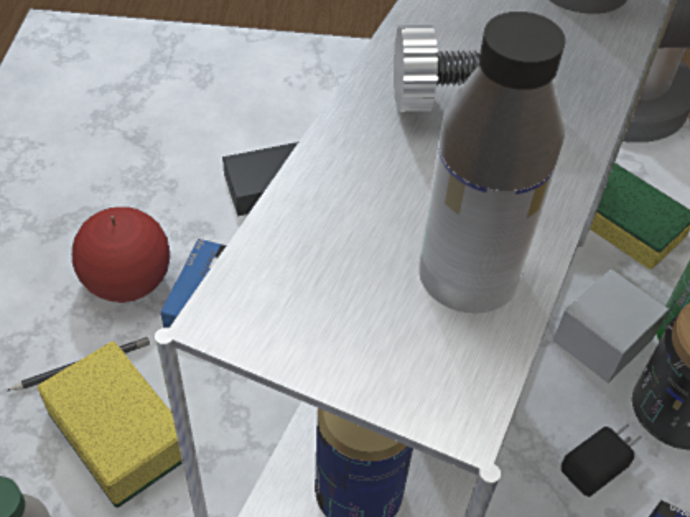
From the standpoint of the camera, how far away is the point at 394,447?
574 mm

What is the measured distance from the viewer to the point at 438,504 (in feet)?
2.231

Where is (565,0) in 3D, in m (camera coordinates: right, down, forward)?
(0.140, -0.163, 0.583)

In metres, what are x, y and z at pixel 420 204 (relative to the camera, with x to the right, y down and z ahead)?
(0.039, -0.028, 0.476)

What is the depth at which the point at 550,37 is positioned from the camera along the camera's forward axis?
1.113ft

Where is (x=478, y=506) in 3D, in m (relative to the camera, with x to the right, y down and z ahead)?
(0.058, 0.108, 0.399)

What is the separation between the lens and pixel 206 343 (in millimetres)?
417

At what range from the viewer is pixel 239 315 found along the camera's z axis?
0.427m

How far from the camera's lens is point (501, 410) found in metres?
0.401

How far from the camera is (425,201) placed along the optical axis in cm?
47.8

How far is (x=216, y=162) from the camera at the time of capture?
904 millimetres

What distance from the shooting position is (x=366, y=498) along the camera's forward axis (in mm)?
614
